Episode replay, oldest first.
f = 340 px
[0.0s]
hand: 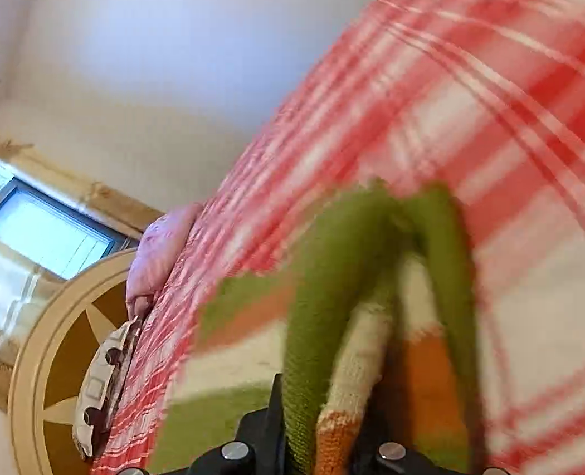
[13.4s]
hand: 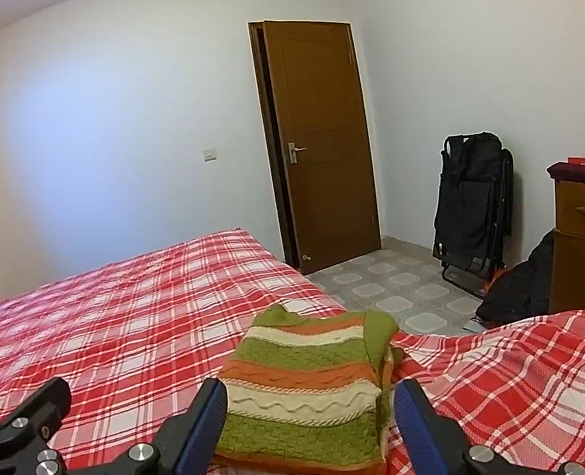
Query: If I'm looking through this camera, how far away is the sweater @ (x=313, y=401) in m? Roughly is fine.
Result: Approximately 0.3 m
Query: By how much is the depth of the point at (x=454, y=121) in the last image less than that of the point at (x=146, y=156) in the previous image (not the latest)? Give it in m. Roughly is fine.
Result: 0.5 m
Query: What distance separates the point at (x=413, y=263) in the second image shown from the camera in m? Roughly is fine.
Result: Approximately 2.5 m
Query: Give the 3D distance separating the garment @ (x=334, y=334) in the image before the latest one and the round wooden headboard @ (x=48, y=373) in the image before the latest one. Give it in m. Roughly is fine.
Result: Approximately 1.8 m
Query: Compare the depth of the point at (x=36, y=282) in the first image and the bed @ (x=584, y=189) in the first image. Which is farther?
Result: The point at (x=36, y=282) in the first image
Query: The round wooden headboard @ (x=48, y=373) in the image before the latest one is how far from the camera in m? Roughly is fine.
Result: Approximately 1.2 m
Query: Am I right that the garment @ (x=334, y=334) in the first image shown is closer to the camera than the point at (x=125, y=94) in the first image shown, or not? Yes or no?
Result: Yes
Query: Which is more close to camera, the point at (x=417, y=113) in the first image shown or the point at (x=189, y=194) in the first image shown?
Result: The point at (x=417, y=113) in the first image shown
